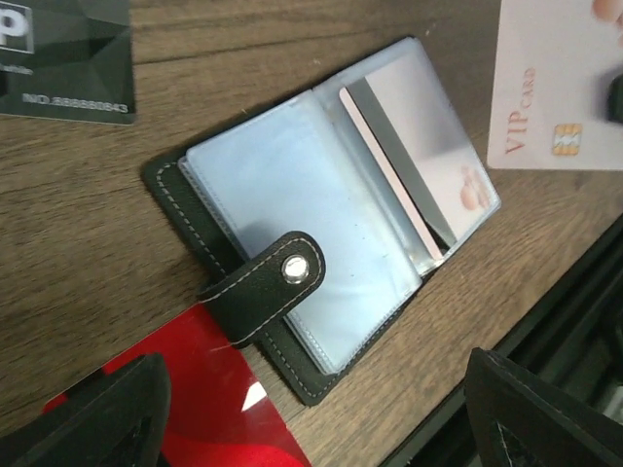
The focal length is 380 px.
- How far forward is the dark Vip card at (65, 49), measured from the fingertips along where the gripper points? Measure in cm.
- approx. 6.0 cm
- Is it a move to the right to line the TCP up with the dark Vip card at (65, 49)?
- no
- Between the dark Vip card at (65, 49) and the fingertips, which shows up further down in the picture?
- the fingertips
